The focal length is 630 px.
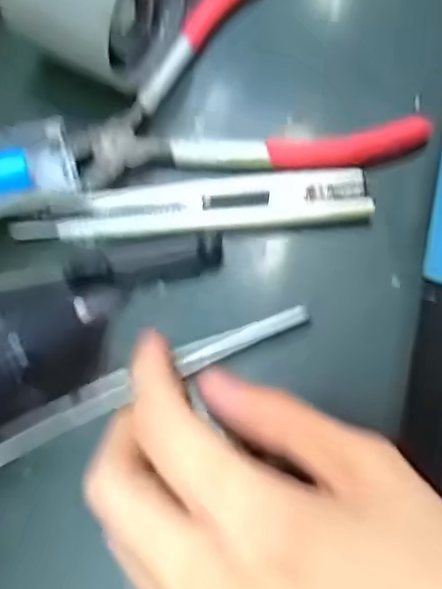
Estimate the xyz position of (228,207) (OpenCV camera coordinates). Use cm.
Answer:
(0.3, -3.5, 25.0)

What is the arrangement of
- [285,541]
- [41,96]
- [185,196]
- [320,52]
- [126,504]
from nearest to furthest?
[285,541]
[126,504]
[185,196]
[41,96]
[320,52]

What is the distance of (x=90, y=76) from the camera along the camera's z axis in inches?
10.20

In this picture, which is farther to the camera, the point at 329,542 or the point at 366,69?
the point at 366,69

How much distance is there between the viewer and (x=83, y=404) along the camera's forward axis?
224 mm

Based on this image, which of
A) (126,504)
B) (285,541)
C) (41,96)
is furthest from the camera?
(41,96)

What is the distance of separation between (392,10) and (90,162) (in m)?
0.822

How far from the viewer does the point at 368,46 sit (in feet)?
3.269

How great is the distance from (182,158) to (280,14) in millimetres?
801

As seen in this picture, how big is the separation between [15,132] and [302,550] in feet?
0.616

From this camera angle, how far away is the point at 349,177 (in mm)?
248

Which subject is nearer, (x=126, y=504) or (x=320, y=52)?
(x=126, y=504)

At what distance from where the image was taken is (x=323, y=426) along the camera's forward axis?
19.8cm

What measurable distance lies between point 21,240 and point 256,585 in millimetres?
159

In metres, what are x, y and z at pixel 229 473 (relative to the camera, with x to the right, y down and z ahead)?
(0.002, 0.047, 0.169)

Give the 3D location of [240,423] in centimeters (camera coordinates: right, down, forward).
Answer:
(0.6, 4.0, 20.3)

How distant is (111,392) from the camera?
8.81 inches

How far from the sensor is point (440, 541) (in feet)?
0.589

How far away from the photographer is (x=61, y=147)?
0.840 ft

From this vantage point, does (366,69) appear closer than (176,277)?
No

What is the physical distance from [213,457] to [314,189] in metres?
0.119

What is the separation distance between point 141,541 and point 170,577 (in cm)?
1.2

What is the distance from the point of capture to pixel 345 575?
161 mm
